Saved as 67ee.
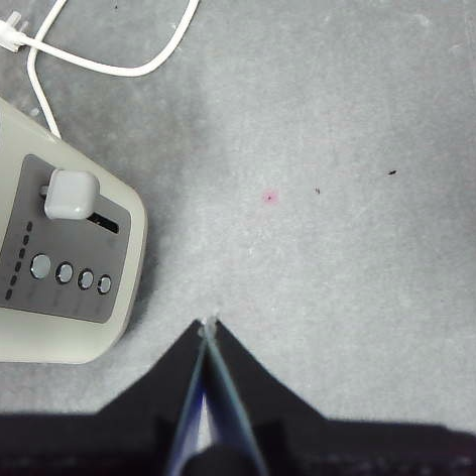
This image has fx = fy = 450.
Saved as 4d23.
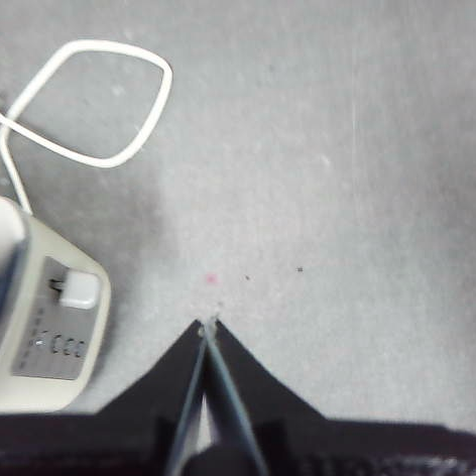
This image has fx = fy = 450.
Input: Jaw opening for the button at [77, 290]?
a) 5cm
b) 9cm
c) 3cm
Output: c
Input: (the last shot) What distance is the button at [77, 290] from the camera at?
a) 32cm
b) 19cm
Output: a
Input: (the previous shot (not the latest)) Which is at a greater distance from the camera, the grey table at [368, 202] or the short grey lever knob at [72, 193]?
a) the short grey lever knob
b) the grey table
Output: b
